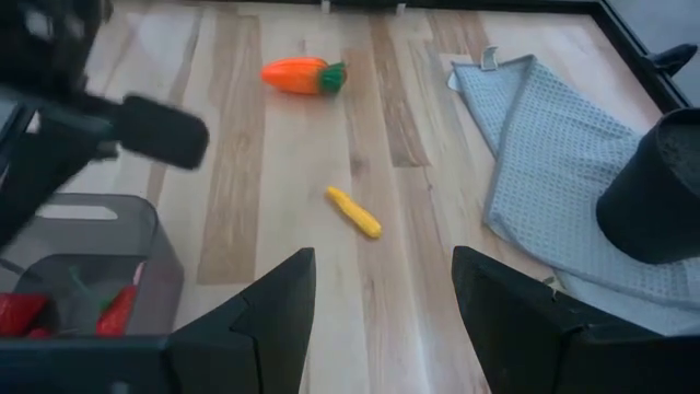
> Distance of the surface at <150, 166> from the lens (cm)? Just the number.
34
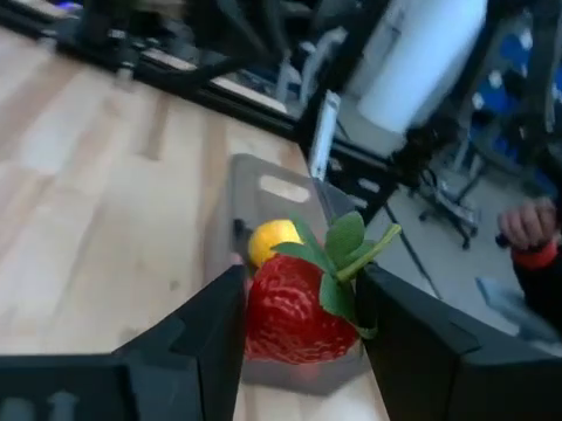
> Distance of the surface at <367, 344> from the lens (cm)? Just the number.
10
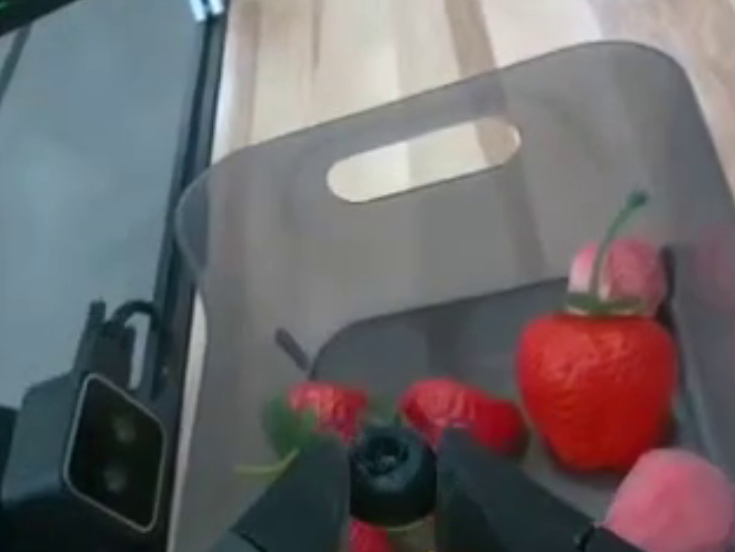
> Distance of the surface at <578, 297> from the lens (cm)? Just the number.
21
